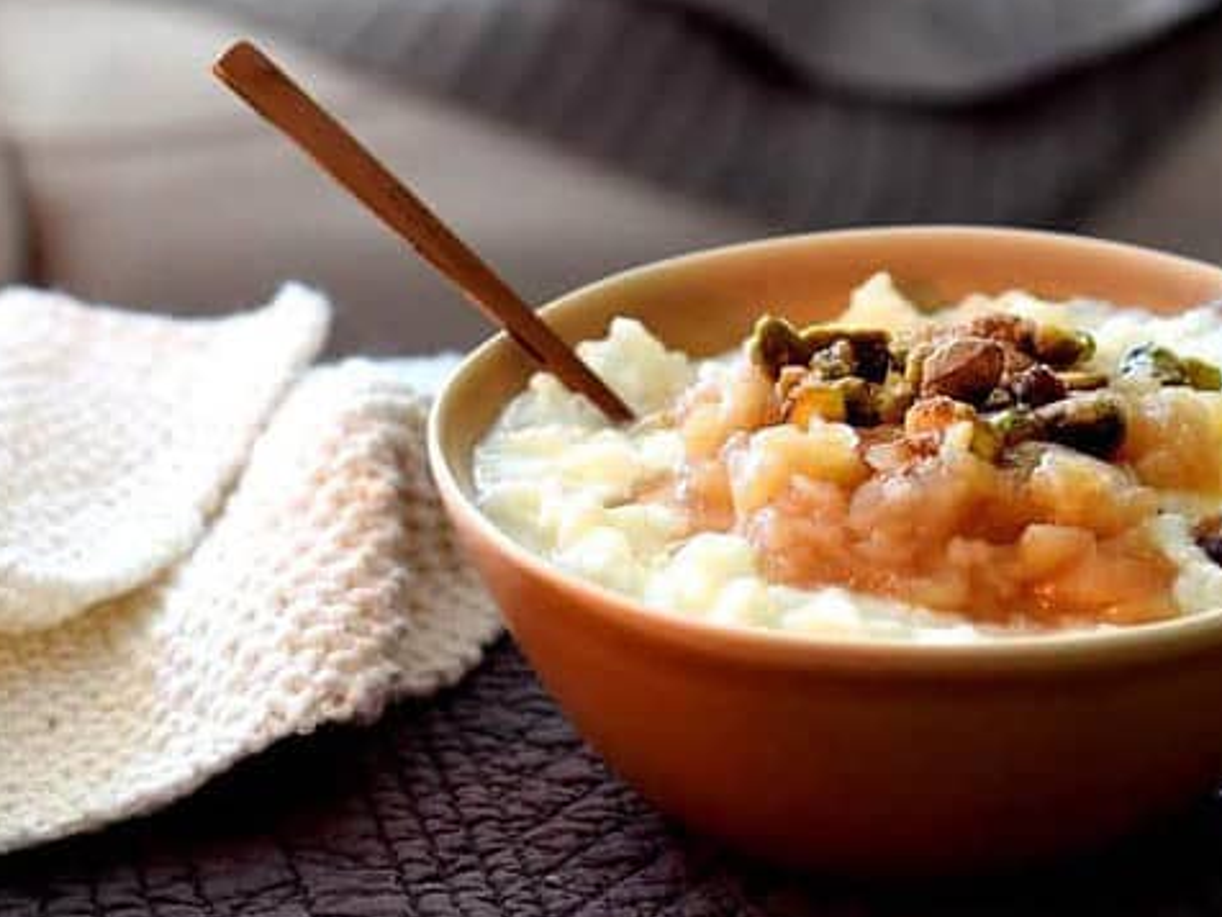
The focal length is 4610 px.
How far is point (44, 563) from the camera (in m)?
0.782
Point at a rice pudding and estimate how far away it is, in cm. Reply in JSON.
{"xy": [943, 466], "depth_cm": 70.3}
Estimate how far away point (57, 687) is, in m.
0.769
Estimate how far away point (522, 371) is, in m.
0.765
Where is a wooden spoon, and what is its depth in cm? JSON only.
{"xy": [406, 214], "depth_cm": 74.3}
